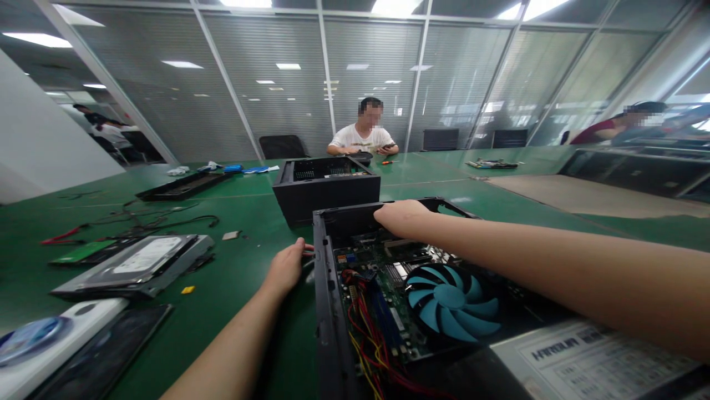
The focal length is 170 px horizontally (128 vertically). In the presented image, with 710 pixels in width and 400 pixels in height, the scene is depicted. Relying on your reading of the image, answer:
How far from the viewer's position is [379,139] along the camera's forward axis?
158.3 centimetres

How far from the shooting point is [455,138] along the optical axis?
231.0cm

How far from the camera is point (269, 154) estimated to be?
236.3 cm

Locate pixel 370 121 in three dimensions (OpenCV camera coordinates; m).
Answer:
(0.111, -0.958, 1.476)

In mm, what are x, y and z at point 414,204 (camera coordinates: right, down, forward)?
(90, -4, 274)

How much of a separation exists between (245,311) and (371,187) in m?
0.399

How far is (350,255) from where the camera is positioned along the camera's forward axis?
38.2cm

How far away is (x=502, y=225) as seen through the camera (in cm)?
18.8

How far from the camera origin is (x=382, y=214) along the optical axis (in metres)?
0.295

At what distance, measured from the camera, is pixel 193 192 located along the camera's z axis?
0.802 meters

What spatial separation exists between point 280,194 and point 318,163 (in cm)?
37.5

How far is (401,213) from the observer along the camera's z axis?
10.54 inches

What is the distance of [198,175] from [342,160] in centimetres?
88.1

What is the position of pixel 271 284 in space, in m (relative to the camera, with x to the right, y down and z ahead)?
(-0.134, 0.161, 0.267)

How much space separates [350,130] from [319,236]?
1581 millimetres

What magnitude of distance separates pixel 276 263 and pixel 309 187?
0.237m

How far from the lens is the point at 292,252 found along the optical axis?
1.015 feet
